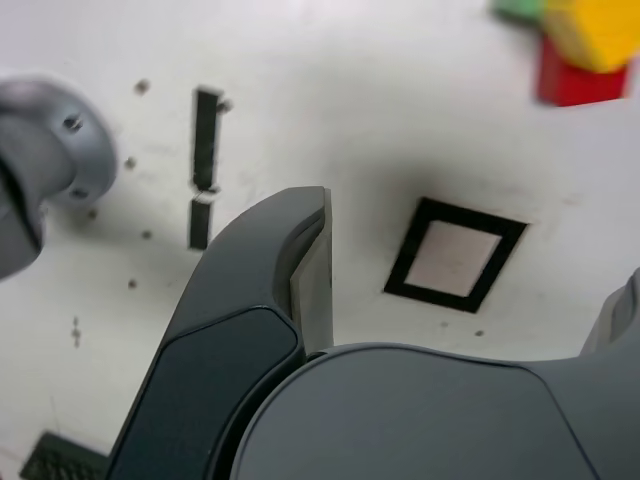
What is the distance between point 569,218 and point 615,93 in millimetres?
107

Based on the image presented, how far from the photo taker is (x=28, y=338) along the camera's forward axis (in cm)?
44.7

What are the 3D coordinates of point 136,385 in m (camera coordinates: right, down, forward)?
(-0.224, 0.180, 0.480)

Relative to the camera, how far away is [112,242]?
0.368m

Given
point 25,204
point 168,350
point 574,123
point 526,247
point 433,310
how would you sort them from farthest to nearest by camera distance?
point 433,310, point 526,247, point 574,123, point 25,204, point 168,350

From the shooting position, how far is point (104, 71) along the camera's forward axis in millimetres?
285

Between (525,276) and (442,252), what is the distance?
8.2 cm

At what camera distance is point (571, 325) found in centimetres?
37.8

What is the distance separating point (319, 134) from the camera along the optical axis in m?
0.300

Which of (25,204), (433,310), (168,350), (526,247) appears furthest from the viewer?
(433,310)

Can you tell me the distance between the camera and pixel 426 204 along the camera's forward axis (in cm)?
32.4

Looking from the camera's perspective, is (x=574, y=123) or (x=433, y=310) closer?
(x=574, y=123)

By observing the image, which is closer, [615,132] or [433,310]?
[615,132]

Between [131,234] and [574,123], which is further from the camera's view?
[131,234]

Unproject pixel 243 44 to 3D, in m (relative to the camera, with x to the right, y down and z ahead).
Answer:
(-0.051, -0.136, 0.269)

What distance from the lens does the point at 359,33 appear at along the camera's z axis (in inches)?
10.21

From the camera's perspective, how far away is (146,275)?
389 mm

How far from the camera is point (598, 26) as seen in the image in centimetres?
20.8

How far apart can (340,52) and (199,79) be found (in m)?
0.104

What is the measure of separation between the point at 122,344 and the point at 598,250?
19.32 inches

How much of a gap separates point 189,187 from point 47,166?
0.334ft

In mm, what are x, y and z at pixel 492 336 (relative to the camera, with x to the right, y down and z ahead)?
(179, 98, 395)

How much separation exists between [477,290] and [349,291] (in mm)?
120
